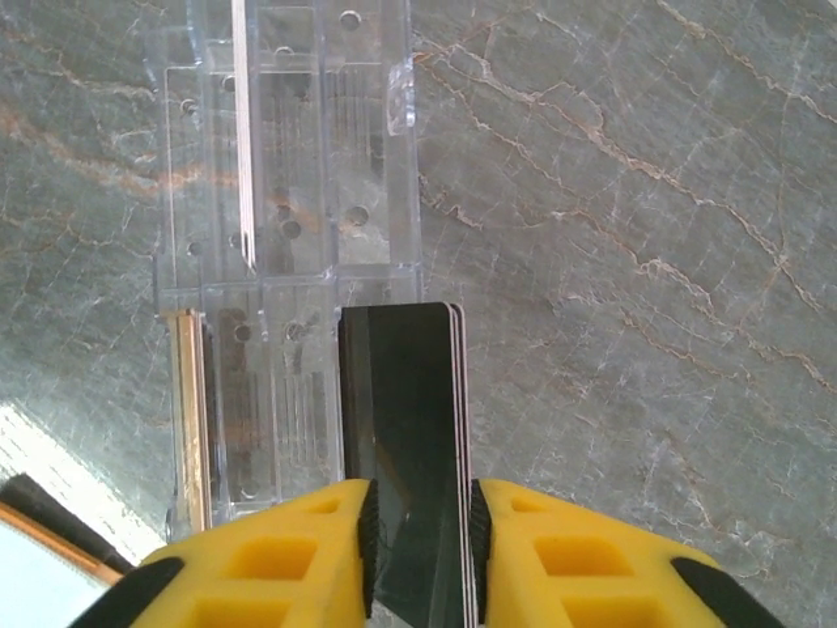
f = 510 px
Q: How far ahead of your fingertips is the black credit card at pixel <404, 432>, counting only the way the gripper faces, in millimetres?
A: 39 millimetres
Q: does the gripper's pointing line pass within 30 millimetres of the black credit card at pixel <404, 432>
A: Yep
